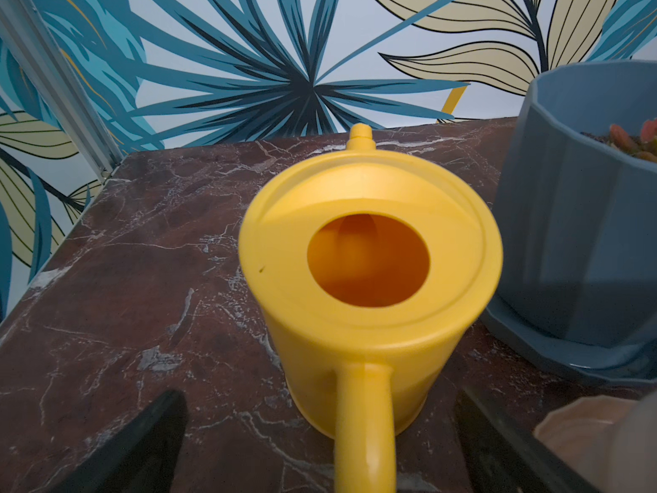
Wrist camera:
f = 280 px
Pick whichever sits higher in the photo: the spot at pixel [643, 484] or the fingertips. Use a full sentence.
In the photo, the fingertips appear higher than the spot at pixel [643, 484].
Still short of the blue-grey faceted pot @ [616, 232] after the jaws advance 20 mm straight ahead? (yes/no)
yes
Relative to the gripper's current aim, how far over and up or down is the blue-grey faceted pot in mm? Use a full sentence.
Relative to where the gripper currently aims, the blue-grey faceted pot lies 125 mm right and 36 mm up.
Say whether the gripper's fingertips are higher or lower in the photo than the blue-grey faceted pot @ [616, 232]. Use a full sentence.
In the photo, the gripper's fingertips appear lower than the blue-grey faceted pot @ [616, 232].
